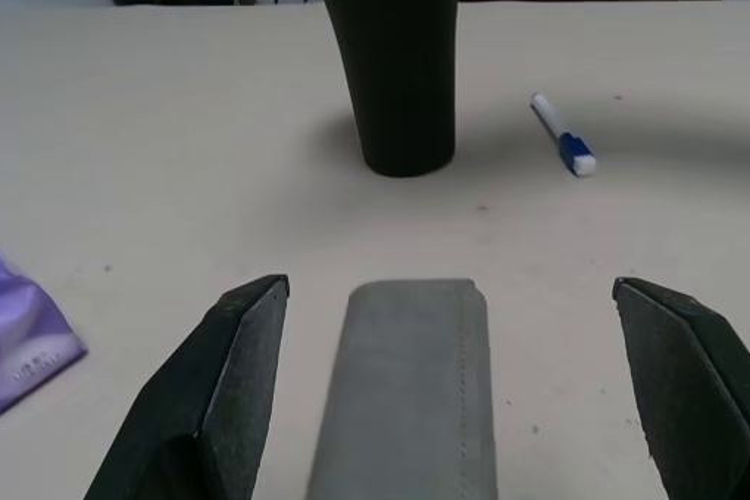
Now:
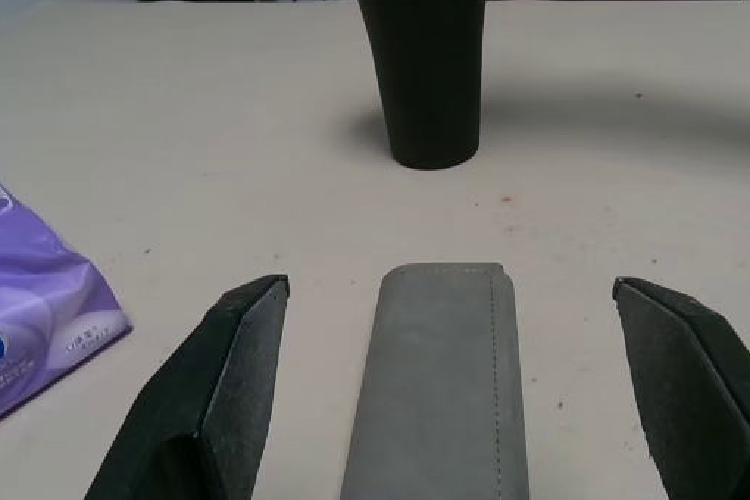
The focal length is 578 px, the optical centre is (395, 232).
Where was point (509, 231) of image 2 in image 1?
[484, 242]
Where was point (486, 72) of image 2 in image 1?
[459, 76]
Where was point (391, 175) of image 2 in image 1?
[362, 186]
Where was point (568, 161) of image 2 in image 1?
[545, 166]
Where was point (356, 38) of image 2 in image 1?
[332, 42]
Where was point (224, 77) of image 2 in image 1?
[195, 83]
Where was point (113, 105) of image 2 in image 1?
[80, 113]
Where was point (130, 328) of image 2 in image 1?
[84, 352]
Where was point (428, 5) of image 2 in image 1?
[396, 7]
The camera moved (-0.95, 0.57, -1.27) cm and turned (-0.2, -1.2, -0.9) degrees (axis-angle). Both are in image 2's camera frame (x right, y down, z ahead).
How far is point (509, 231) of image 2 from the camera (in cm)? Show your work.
In image 1: (484, 242)
Lens distortion: small
With the camera's turn undone = (484, 242) rotated by (0.2, 1.2, 0.9) degrees = (496, 242)
Disparity in x = 496 - 509 = -13 px
Pixels from centre = 496 - 395 = 101 px
Depth = (focal length * move right - pixels from centre * move ahead) / disparity = (578 * (-0.95) - 101 * (-1.27)) / (-13) = (-549.1 - (-128.27)) / (-13) = -420.83 / (-13) = 32.4 cm
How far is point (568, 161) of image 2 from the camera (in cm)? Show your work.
In image 1: (545, 166)
Lens distortion: small
With the camera's turn undone = (545, 166) rotated by (0.2, 1.2, 0.9) degrees = (559, 166)
Disparity in x = 559 - 568 = -9 px, too small to triangulate
Depth ≈ 37.5 cm
